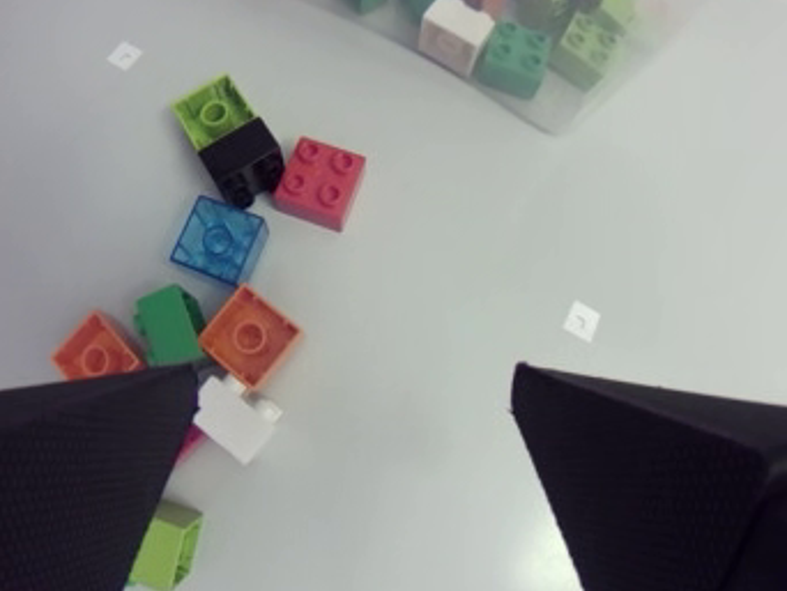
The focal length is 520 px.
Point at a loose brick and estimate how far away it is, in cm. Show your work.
Pixel: (249, 334)
Opposite edges: (217, 310), (276, 362)
Apparent size = √((276 − 217)² + (362 − 310)²) = 79 px
Physical size ≈ 3.2 cm
Depth = focal length × physical size ÷ apparent size = 520 × 3.2 ÷ 79 = 21.1 cm
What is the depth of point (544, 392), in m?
0.099
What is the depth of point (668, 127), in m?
0.265
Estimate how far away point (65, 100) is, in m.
0.256
